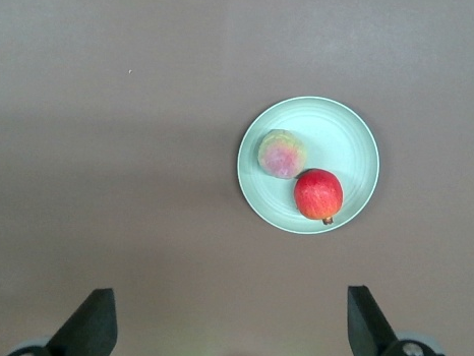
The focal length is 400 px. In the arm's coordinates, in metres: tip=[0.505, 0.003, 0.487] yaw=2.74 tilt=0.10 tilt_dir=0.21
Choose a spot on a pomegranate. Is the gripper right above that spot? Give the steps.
Pomegranate: pixel (317, 190)
Spot straight below the gripper: (272, 139)
Gap right in the picture ≈ 0.068 m
Gap up in the picture ≈ -0.076 m
Picture right, in the arm's axes = (cos(yaw), sin(yaw)) = (cos(2.74), sin(2.74)) = (-0.920, 0.391)
Picture up, in the arm's axes = (-sin(yaw), cos(yaw)) = (-0.391, -0.920)
Move = gap right · picture right + gap up · picture up = 0.068 · (-0.920, 0.391) + (-0.076) · (-0.391, -0.920) = (-0.033, 0.097) m
Goal = tip + move = (0.505, 0.003) + (-0.033, 0.097) = (0.472, 0.100) m
Distance to move = √((-0.033)² + 0.097²) = 0.102 m
Lined up (within 0.02 m)? 0.102 ≥ 0.02, so no
